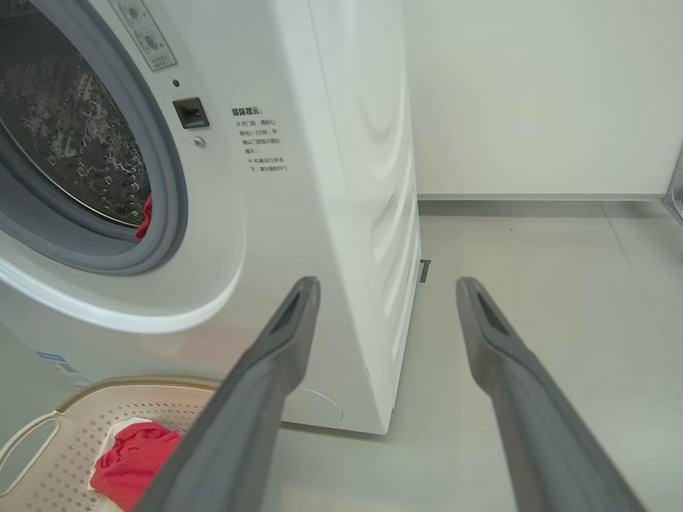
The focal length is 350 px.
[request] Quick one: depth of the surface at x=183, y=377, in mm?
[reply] approximately 514 millimetres
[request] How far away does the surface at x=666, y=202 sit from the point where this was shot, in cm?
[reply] approximately 75.6 centimetres
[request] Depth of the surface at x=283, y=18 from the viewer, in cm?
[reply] approximately 22.0 centimetres
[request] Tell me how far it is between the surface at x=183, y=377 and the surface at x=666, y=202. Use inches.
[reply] approximately 42.1 inches
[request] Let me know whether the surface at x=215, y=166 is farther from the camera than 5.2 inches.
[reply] yes
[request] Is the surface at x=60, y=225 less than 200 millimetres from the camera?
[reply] no
